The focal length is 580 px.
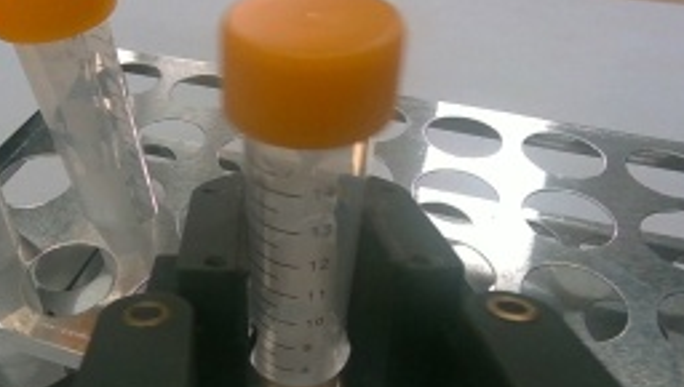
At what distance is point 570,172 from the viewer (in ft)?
0.50

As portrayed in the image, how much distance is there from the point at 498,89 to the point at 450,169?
18.6 cm

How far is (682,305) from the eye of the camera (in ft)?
0.39

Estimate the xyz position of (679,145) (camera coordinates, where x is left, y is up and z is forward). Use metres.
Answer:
(-0.081, 0.011, 0.155)

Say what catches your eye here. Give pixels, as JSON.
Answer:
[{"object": "tube", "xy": [300, 177]}]

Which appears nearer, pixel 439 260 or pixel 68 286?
pixel 439 260

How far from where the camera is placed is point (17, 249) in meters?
0.11

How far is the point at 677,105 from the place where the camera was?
31.2 centimetres

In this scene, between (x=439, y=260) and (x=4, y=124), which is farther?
(x=4, y=124)

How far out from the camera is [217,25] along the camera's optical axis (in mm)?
347

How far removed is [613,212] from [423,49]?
8.74 inches

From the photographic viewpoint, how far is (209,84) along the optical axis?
0.17m

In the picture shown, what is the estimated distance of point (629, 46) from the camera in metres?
0.35

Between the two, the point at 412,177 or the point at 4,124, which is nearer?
the point at 412,177

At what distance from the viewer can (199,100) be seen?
15.7 centimetres

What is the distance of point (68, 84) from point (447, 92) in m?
0.24

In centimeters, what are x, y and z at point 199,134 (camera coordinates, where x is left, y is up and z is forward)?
(3.7, 1.5, 14.7)

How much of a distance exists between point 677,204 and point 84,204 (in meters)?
0.13
